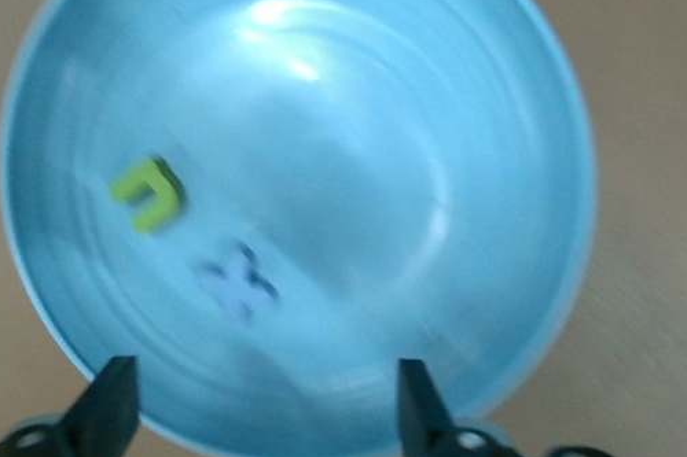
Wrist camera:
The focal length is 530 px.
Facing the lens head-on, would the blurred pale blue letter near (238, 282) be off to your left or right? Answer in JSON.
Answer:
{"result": "right"}
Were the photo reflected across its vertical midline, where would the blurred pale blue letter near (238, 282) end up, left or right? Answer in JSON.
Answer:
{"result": "right"}
